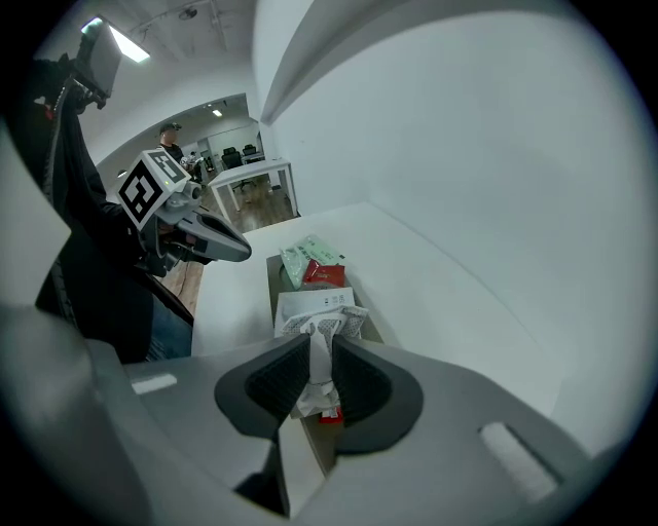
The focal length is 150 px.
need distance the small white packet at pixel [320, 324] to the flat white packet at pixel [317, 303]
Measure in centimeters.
7.9 cm.
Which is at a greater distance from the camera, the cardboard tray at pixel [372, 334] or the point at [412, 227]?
The point at [412, 227].
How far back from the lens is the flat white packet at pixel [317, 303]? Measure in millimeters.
189 mm.
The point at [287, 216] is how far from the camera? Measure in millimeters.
2156 mm.
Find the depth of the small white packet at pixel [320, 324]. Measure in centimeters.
11.1 cm.
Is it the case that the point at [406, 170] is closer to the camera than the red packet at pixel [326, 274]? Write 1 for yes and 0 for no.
0
